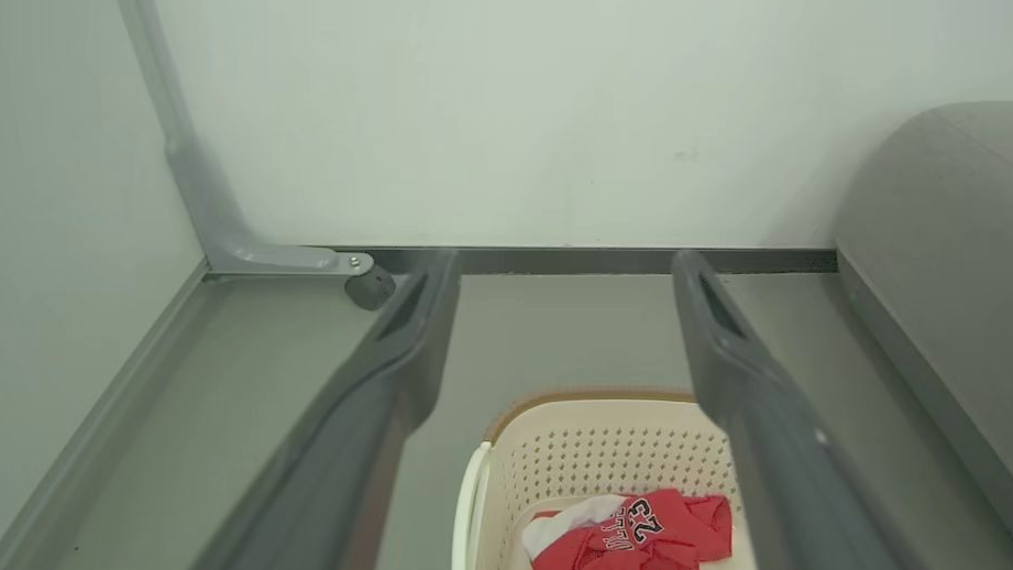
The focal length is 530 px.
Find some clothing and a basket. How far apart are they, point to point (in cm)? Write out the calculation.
Clothing: pixel (619, 550), depth ≈ 46.5 cm
Basket: pixel (575, 446), depth ≈ 48.6 cm
Offset across the image ≈ 9.5 cm
Depth offset = 48.6 − 46.5 = 2.1 cm
Distance = √(offset across the image² + depth offset²) = √(9.5² + 2.1²) = 9.7 cm
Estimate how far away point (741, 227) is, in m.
0.775
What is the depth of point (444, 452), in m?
0.555
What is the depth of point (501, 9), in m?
0.573
